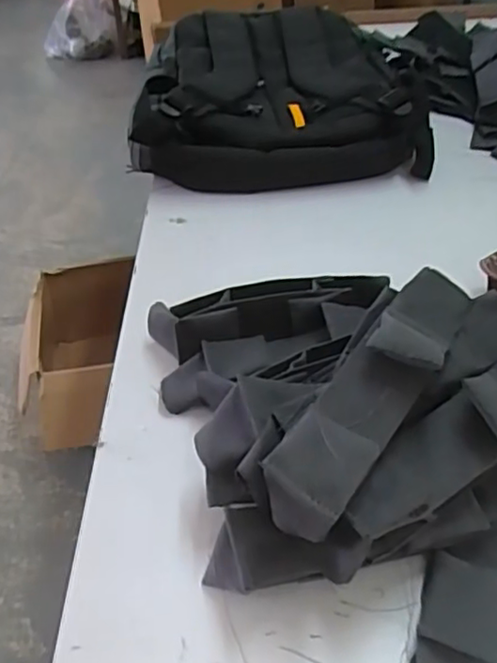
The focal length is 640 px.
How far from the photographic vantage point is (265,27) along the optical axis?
3.320 ft

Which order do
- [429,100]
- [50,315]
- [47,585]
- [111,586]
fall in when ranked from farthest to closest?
[50,315], [47,585], [429,100], [111,586]

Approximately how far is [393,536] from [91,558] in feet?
0.594

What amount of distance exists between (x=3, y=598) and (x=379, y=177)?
1022 mm

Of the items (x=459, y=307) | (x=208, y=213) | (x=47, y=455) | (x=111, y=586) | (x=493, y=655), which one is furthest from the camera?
(x=47, y=455)

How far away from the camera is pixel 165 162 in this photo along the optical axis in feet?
2.415

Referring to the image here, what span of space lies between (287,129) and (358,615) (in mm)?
544

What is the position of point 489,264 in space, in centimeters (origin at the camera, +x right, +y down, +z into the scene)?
(20.6, -5.7, 54.0)

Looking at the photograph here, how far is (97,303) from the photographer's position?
1708 mm

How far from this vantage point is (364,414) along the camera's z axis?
1.207ft

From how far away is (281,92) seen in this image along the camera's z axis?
2.769 feet

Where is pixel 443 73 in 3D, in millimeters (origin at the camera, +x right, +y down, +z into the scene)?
(291, -384, 933)

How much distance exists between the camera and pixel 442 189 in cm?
73.7

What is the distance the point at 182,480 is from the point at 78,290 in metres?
1.337

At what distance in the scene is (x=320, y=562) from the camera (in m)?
0.351

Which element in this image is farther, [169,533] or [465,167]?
[465,167]

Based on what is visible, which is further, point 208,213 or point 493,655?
point 208,213

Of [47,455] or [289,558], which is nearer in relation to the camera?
[289,558]

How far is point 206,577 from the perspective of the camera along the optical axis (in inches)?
14.76

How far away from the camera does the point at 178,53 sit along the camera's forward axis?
912mm

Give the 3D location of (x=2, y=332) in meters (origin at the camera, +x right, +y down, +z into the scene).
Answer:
(-0.735, 0.004, 1.892)

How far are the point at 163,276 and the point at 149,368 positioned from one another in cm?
17.4

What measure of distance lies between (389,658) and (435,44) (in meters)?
0.923
